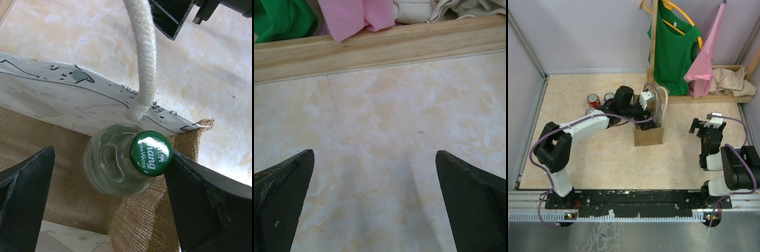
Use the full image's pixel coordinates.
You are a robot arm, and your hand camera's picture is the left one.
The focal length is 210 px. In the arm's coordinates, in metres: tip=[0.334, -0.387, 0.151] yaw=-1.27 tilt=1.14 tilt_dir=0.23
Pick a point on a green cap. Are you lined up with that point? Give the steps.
Green cap: pixel (150, 152)
Going straight down, the gripper lands at: (106, 154)
Offset right in the picture ≈ 0.020 m
Offset up in the picture ≈ -0.004 m
Picture right, in the arm's axes = (cos(yaw), sin(yaw)) = (cos(-1.27), sin(-1.27)) = (0.296, -0.955)
Picture up, in the arm's axes = (-sin(yaw), cos(yaw)) = (0.955, 0.296)
Move = offset right · picture right + offset up · picture up = 0.020 · (0.296, -0.955) + (-0.004) · (0.955, 0.296) = (0.002, -0.020) m
Target = tip + move = (0.334, -0.387) + (0.002, -0.020) = (0.336, -0.407) m
Distance to move = √(0.002² + (-0.020)²) = 0.02010 m
Lined up (within 0.02 m)? 0.02010 ≥ 0.02, so no
